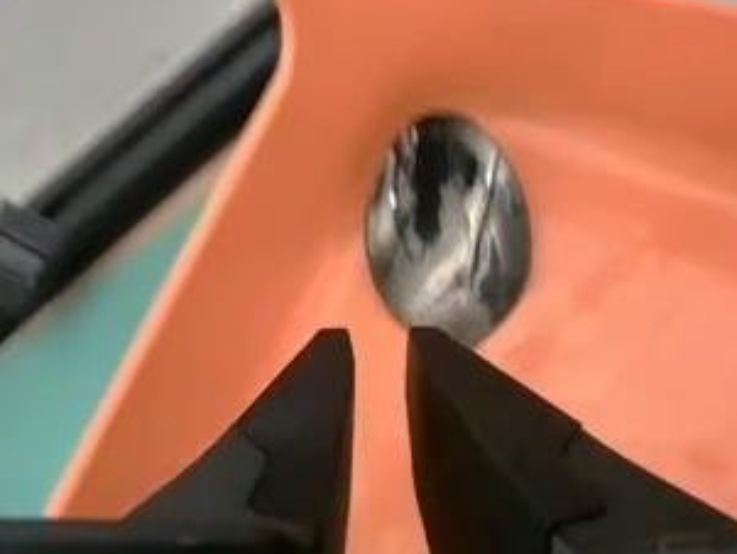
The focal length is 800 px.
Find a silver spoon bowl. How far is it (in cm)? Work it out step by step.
Position in the image: (444, 219)
Endpoints: (372, 200), (530, 253)
Span in pixels = sqrt((530 - 372)**2 + (253 - 200)**2) = 167 px
True span ~ 3.8 cm
Distance = focal length * true span / span in pixels = 800 * 3.8 / 167 = 18.2 cm
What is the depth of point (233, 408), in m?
0.192
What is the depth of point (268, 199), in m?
0.181
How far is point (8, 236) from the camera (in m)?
0.213
